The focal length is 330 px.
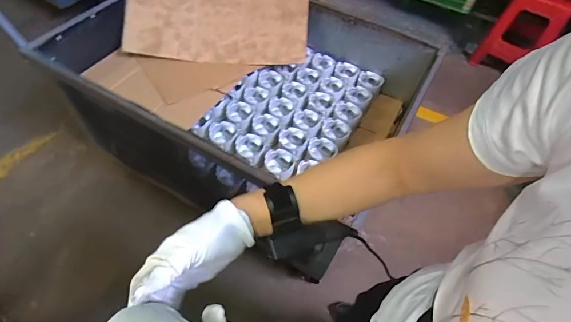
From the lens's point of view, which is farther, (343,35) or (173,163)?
(343,35)

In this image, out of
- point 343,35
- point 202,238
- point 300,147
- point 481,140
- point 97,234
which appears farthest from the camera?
point 97,234

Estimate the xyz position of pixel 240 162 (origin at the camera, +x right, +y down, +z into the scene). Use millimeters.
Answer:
(-104, 4, 775)

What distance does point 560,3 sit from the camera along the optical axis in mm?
1850

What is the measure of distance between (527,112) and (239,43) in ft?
3.672

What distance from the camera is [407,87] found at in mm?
1330

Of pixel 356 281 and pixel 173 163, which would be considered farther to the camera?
pixel 356 281

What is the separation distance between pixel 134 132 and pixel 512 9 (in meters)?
2.276

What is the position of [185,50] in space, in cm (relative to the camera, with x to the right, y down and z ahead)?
(-35.6, -39.2, 118.3)

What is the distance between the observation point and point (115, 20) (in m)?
1.103

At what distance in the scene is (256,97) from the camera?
1.173 metres

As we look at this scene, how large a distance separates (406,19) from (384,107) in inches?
50.85

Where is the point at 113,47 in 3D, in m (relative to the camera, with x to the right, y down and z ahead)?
(-0.579, -0.382, 1.114)

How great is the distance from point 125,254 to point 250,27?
1027 millimetres

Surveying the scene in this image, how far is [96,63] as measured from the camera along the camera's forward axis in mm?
1100

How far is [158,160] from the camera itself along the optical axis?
1.084 m

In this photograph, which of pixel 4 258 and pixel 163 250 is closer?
pixel 163 250

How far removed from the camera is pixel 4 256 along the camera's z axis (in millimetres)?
1242

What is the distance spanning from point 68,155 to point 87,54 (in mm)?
614

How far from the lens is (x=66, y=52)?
1030mm

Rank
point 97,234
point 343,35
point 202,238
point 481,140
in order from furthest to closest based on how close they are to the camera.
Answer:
point 97,234, point 343,35, point 202,238, point 481,140

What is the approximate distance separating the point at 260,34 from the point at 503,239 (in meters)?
1.137

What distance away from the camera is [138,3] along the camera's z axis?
1136 mm
